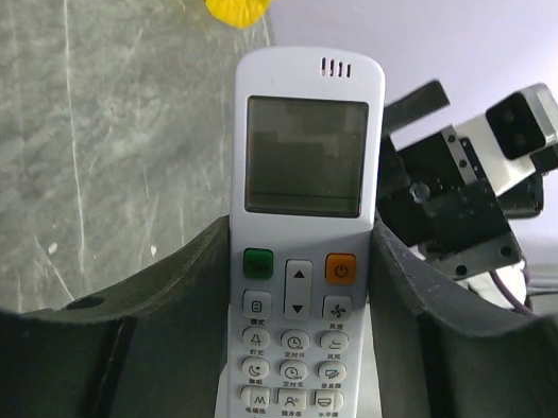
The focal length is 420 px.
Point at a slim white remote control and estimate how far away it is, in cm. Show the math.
Location: (308, 104)
Opposite edges: (231, 237), (369, 243)
Apparent span = sqrt((369 - 231)**2 + (243 - 237)**2) = 138 px
Physical span ~ 4.5 cm
Depth = focal length * physical span / apparent span = 420 * 4.5 / 138 = 13.7 cm
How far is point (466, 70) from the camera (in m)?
0.70
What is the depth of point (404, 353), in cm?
8.6
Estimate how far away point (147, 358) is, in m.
0.07
